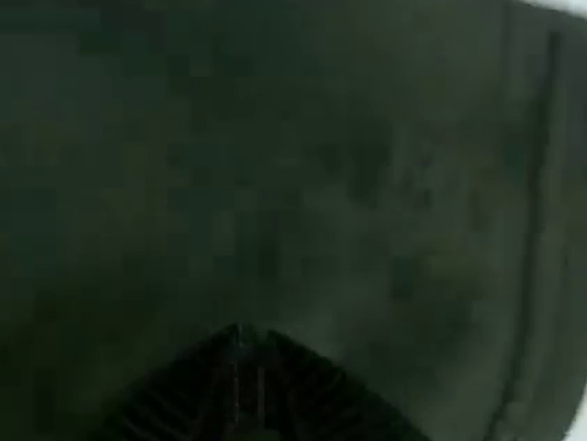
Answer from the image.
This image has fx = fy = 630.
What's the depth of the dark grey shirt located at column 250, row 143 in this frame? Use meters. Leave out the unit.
0.164

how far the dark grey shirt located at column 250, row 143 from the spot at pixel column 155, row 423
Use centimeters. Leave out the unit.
8.4

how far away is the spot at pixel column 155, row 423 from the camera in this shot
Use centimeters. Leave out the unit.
9.8

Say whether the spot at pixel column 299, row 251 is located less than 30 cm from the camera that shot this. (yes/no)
Yes

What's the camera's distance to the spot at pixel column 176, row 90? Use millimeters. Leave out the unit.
159

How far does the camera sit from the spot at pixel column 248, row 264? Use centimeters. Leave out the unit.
16.1

